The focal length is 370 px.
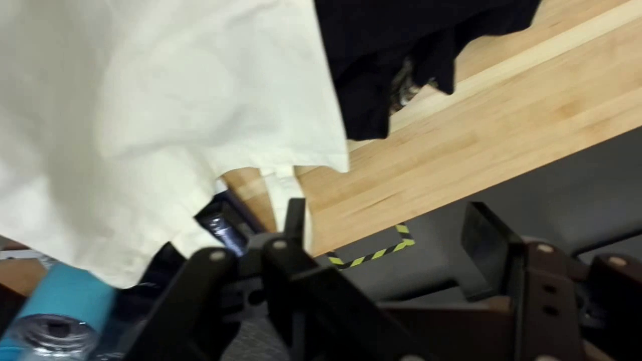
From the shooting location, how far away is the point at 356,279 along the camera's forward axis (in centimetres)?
221.5

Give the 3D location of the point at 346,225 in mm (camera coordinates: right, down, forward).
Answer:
(40, 73, 596)

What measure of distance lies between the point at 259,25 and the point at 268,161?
0.192 m

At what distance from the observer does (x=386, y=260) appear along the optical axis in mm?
2137

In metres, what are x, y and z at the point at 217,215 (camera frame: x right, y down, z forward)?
(-0.137, 0.047, 0.486)

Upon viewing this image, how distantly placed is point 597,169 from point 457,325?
223.6cm

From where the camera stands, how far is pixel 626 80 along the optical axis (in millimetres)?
484

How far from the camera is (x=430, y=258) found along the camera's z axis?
2.157 meters

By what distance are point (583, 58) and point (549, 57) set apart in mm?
47

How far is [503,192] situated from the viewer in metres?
1.895

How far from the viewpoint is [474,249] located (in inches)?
6.05

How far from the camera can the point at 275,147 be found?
1.523 ft

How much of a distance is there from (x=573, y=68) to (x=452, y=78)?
8.10 inches

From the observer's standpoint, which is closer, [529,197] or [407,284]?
[529,197]

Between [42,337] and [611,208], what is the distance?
2534 millimetres

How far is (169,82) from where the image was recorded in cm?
38.9

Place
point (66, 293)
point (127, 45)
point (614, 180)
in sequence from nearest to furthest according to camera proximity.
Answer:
point (127, 45) → point (66, 293) → point (614, 180)

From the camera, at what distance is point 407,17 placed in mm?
339

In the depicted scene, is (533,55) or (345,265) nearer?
(533,55)

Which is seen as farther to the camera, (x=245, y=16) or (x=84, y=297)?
(x=84, y=297)

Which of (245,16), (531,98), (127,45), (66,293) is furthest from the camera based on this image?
(531,98)

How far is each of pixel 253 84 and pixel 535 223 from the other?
2142 millimetres

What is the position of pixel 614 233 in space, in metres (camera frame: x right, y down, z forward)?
(1.747, 0.316, 2.194)
